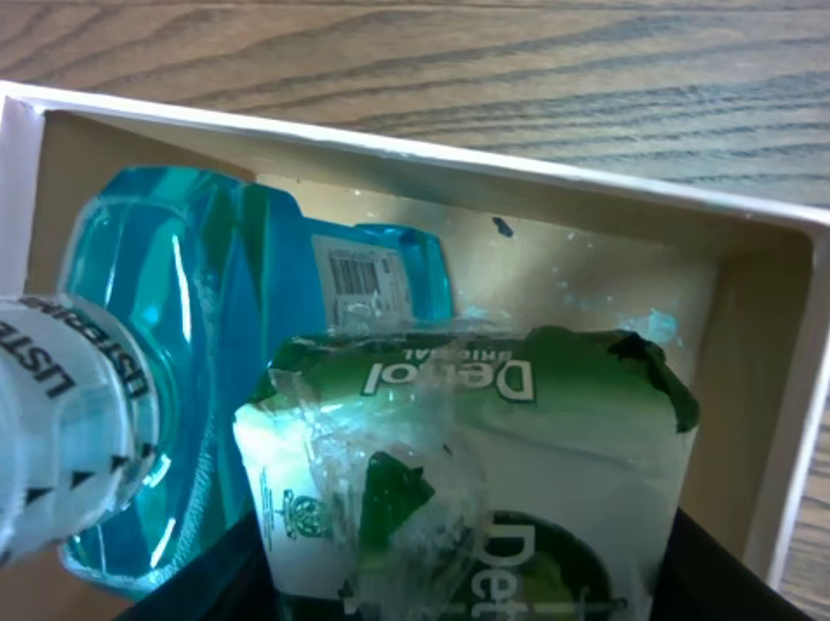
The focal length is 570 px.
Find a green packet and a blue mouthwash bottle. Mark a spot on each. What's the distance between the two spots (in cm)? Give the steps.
Green packet: at (559, 409), depth ~ 6.3 cm
Blue mouthwash bottle: at (221, 273), depth ~ 9.7 cm
Gap across the image ~ 5.5 cm
Depth gap = 9.7 - 6.3 = 3.4 cm
Distance = sqrt(gap across the image**2 + depth gap**2) = sqrt(5.5**2 + 3.4**2) = 6.5 cm
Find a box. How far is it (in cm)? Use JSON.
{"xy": [714, 270], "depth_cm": 19.1}
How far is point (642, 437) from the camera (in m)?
0.063
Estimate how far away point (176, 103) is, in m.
0.240
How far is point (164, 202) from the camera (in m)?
0.093
